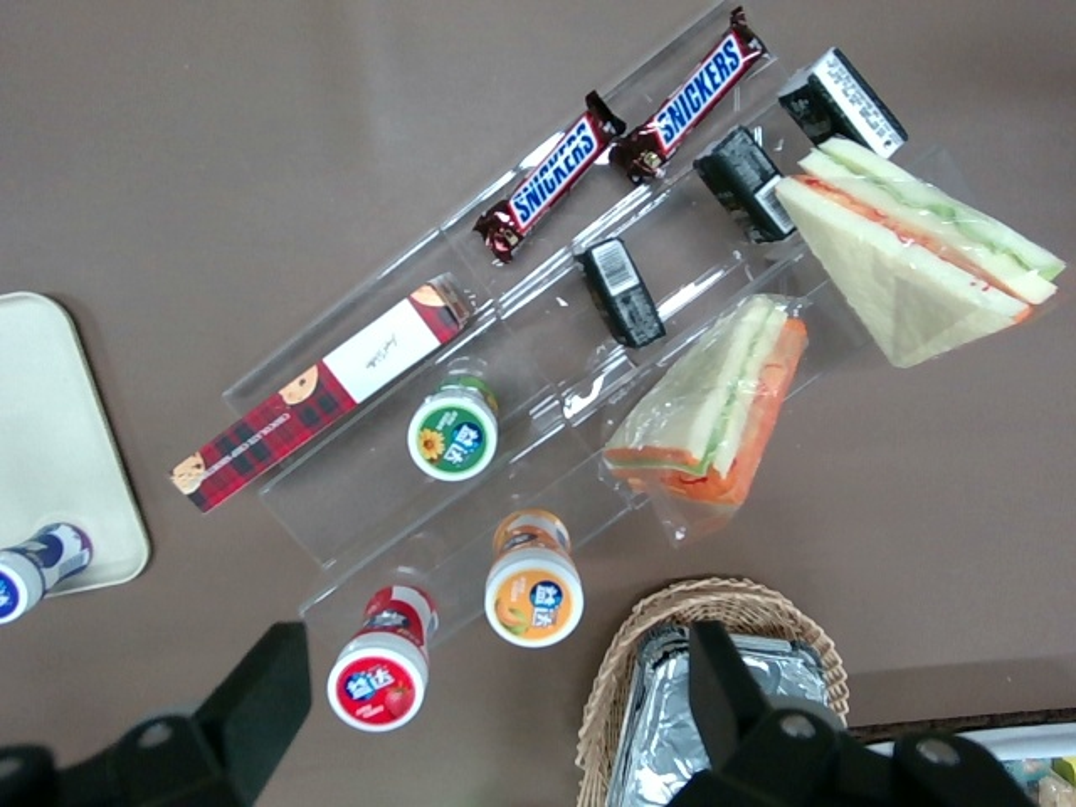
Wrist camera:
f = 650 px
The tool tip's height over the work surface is 42cm.
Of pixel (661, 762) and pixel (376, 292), pixel (376, 292) is lower.
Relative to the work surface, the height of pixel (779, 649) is 8cm.
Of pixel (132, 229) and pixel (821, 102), pixel (132, 229) is lower.
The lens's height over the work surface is 56cm.
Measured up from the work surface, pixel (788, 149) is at 5cm.
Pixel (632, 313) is 14cm above the work surface.
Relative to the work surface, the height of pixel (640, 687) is 8cm.
